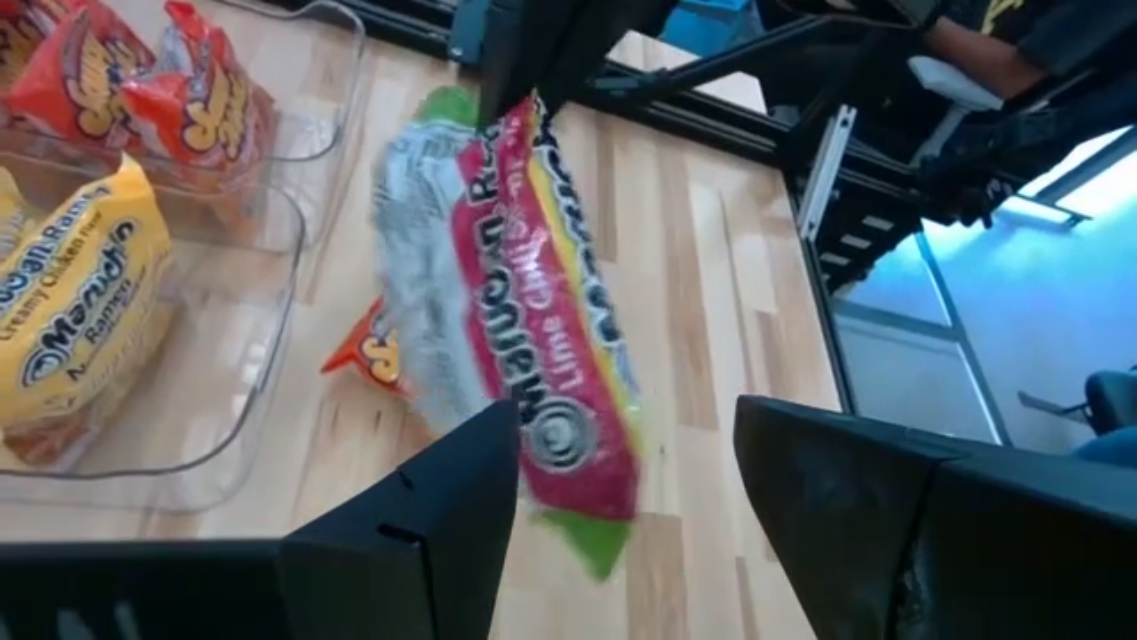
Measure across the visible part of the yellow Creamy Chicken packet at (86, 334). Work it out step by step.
True span ≈ 13.8 cm
Edge pixels: (86, 185), (86, 445)
Span in the image = 445 - 185 = 260 px
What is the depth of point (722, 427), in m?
0.49
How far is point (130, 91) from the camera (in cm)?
31.7
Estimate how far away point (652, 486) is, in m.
0.43
